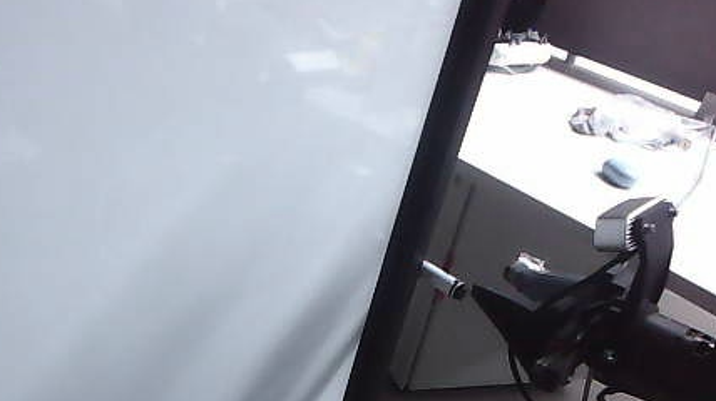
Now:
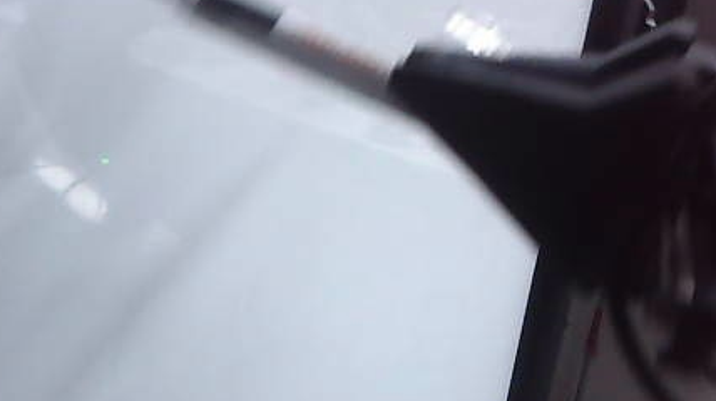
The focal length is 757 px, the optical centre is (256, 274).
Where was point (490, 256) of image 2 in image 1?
[360, 196]
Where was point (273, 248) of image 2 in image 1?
[141, 168]
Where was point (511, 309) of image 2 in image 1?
[374, 250]
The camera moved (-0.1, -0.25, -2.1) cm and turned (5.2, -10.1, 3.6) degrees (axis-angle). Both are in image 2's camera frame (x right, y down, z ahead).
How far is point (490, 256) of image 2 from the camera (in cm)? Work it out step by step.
In image 1: (360, 196)
Lens distortion: small
With the camera's turn undone = (360, 196) rotated by (-5.2, 10.1, -3.6) degrees = (497, 252)
Shift in x = 497 − 490 = 7 px, too small to triangulate
Depth by eye ≈ 56.2 cm
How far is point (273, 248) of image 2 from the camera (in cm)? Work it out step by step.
In image 1: (141, 168)
Lens distortion: small
With the camera's turn undone = (141, 168) rotated by (-5.2, 10.1, -3.6) degrees = (272, 241)
Shift in y = 241 − 248 = -7 px, too small to triangulate
Depth by eye ≈ 43.3 cm
